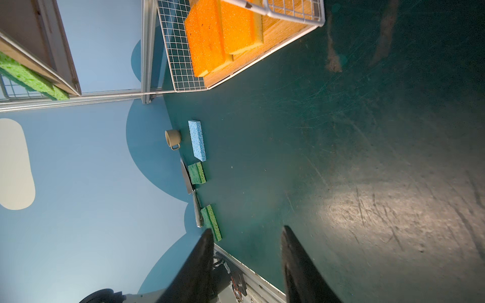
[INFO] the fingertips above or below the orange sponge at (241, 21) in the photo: Below.
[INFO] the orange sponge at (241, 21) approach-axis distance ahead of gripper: 0.213 m.
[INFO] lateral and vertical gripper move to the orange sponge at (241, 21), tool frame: Left: 0.004 m, then up: 0.122 m.
